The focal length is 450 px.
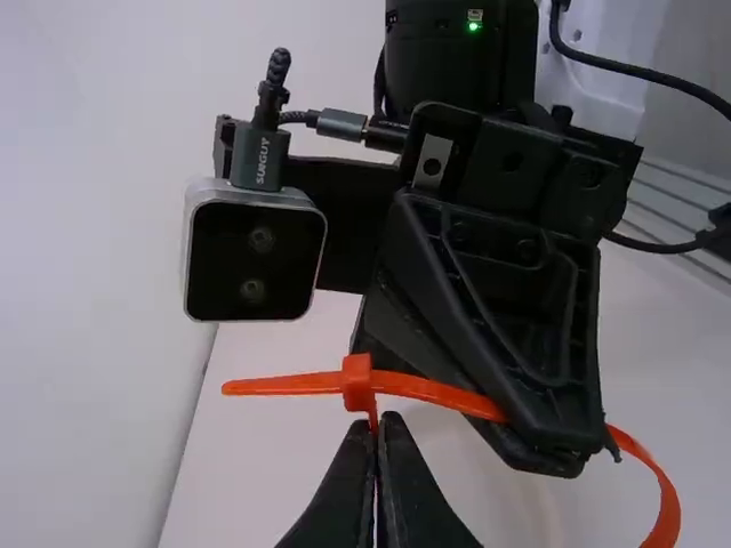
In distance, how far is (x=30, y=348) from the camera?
0.461m

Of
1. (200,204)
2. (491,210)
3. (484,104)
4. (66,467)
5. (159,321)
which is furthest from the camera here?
(159,321)

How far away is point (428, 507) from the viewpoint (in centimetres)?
5.8

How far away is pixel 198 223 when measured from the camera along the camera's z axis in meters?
0.129

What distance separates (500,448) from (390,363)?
0.079 metres

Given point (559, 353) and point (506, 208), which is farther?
point (506, 208)

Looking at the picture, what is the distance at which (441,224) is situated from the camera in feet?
0.412

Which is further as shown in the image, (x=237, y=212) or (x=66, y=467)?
(x=66, y=467)

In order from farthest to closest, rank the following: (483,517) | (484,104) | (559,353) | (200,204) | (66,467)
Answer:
1. (66,467)
2. (483,517)
3. (484,104)
4. (200,204)
5. (559,353)

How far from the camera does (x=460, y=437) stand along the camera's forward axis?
0.443 meters

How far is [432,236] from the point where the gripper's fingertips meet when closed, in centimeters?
5.5

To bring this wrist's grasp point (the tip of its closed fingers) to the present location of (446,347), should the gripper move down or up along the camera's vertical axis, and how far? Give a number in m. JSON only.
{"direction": "up", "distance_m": 0.018}

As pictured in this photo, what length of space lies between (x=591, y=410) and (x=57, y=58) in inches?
35.68

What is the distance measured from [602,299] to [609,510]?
260 mm

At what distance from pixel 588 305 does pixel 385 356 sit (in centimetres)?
7.1

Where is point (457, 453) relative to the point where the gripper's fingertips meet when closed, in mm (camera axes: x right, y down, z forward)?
(79, 135, 336)

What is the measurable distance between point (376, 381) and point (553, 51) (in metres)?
0.222

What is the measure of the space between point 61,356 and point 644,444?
593 mm

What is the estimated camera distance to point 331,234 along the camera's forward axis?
158 millimetres

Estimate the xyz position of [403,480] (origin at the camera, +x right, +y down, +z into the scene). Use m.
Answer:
(0.004, 0.030, 0.065)

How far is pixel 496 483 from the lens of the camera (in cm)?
39.3

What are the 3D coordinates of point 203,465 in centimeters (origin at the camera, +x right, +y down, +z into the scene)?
(-21.5, 23.4, 55.5)

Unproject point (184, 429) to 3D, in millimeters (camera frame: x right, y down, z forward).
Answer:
(-276, 219, 640)

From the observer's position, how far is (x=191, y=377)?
0.717 meters

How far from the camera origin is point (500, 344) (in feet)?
0.314

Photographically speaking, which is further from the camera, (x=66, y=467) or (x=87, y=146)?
(x=87, y=146)

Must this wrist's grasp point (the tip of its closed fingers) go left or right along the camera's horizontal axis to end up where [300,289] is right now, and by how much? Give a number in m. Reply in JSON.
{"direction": "left", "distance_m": 0.025}
